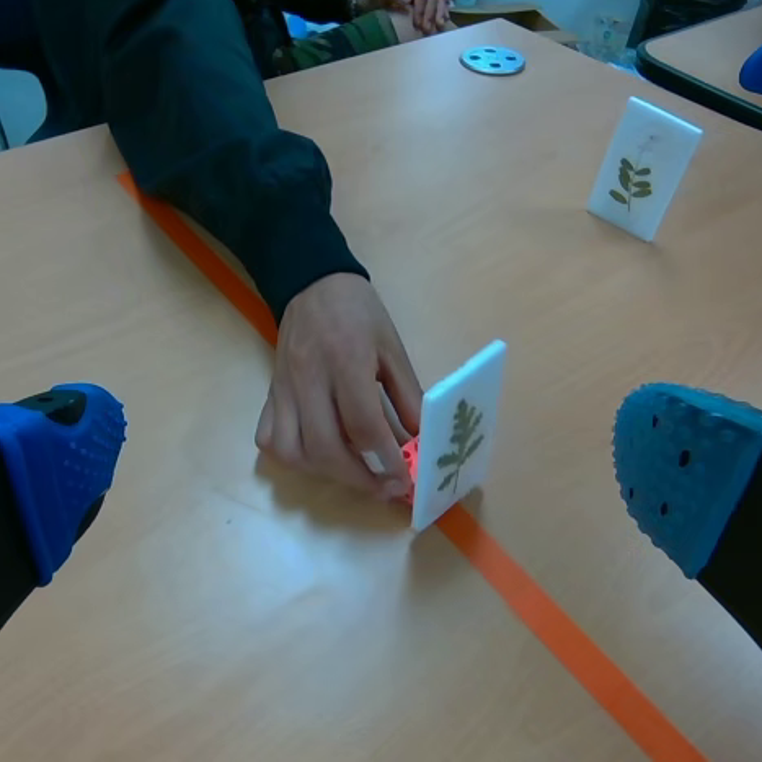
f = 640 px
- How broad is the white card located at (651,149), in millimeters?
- 59 millimeters
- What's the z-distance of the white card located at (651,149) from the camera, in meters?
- 0.476 meters
